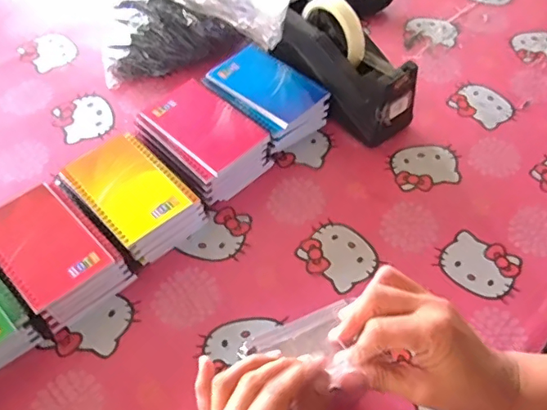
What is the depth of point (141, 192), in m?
0.539
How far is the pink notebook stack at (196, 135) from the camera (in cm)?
60.6
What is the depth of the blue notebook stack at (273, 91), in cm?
64.8
